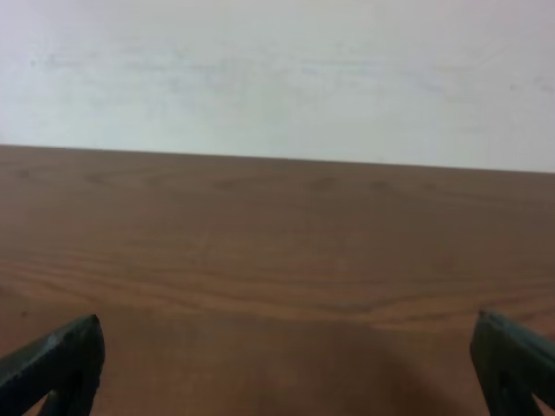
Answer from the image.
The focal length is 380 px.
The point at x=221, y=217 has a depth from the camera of 459 millimeters.
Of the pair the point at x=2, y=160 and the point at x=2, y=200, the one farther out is the point at x=2, y=160.
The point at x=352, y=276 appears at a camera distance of 369 millimeters.
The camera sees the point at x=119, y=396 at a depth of 260 millimeters.
